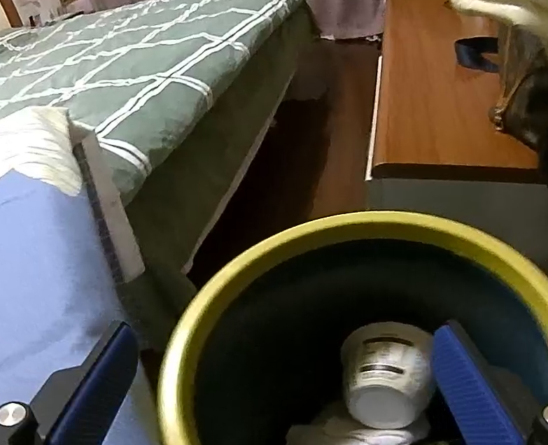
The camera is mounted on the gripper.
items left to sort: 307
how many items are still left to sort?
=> 307 items
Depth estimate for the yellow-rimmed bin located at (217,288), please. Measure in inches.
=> 10.5 inches.
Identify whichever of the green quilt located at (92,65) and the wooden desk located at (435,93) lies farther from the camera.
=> The green quilt.
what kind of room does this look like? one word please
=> bedroom
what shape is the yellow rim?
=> round, like a ring
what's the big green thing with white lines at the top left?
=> a bed with a patterned cover
